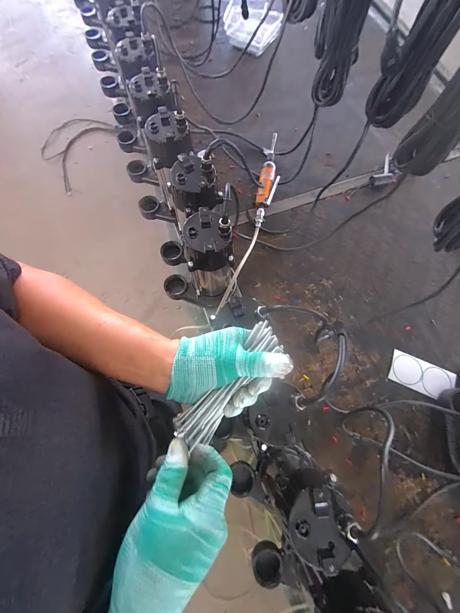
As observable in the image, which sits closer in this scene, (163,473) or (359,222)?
(163,473)

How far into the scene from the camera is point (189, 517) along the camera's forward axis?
8.81 inches

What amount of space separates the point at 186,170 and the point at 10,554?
0.524m

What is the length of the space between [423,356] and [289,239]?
428 mm

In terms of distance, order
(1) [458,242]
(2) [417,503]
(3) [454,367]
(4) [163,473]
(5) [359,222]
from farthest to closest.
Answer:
(5) [359,222] > (3) [454,367] > (2) [417,503] > (1) [458,242] > (4) [163,473]

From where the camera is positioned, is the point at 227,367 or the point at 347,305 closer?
the point at 227,367

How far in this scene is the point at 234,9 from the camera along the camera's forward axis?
0.887 meters

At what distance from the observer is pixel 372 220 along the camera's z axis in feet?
2.312

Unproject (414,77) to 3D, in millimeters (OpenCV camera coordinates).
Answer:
(254, -316, 357)

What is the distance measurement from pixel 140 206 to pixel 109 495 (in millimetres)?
651

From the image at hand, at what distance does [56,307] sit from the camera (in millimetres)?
300

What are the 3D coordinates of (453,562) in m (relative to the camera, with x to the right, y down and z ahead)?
(0.419, 0.480, 0.486)

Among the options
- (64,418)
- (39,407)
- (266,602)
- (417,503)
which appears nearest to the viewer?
(39,407)

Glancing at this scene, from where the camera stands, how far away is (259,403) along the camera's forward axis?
35.8 cm

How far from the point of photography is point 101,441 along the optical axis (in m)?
0.260

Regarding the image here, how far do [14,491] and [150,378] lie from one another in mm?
135

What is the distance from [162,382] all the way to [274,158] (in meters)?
0.724

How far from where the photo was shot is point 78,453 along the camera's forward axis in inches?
8.92

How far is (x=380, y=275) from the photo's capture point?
0.666m

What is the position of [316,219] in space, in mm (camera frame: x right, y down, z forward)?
(243, -245, 728)

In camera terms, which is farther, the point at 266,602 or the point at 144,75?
the point at 266,602

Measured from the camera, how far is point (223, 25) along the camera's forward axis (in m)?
0.888
